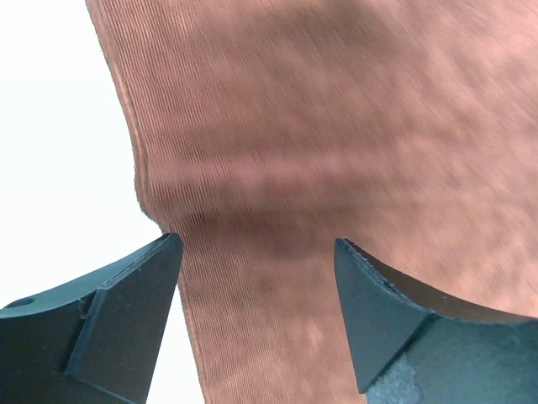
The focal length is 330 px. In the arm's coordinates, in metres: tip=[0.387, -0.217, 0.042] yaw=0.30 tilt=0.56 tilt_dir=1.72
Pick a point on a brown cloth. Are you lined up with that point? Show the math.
Brown cloth: at (296, 125)
Going straight down, the gripper lands at: (254, 227)
Error right in the picture ≈ 0.020 m
Error up in the picture ≈ 0.050 m
Picture right, in the arm's axes = (cos(yaw), sin(yaw)) = (cos(0.30), sin(0.30)) = (0.955, 0.296)
Picture up, in the arm's axes = (-sin(yaw), cos(yaw)) = (-0.296, 0.955)
Move = error right * picture right + error up * picture up = 0.020 * (0.955, 0.296) + 0.050 * (-0.296, 0.955) = (0.004, 0.054) m
Goal = tip + move = (0.387, -0.217) + (0.004, 0.054) = (0.391, -0.163) m
Distance to move = sqrt(0.004^2 + 0.054^2) = 0.054 m
Lined up (within 0.02 m)? 0.054 >= 0.02, so no
